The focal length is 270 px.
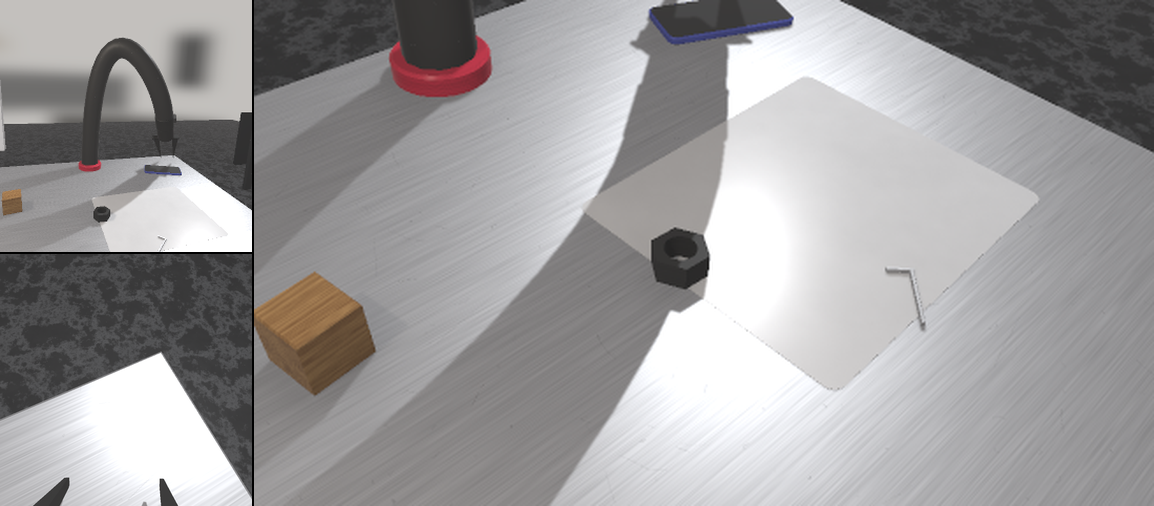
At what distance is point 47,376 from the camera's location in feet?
3.22

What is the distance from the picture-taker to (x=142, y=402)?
197mm

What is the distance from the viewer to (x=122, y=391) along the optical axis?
19.9cm

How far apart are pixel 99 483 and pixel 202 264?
4.284ft

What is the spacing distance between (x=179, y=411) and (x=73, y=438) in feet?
0.25

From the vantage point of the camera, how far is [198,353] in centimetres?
104.9

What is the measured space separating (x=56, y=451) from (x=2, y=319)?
102.6 cm

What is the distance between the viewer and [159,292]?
116.8cm

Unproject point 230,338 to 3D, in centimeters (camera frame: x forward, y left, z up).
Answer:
(108.8, -43.4, 17.2)

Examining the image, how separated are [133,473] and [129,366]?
7.8 cm

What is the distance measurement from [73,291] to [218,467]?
3.586 feet

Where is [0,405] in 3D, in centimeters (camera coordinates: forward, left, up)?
(92.8, 41.6, -8.5)

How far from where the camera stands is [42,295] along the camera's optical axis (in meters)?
1.13

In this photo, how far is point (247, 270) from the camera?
1258mm

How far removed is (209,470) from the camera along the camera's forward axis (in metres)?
0.18

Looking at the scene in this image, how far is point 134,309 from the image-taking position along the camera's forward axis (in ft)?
3.68

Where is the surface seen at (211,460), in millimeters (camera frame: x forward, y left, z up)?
(182, -58, -55)
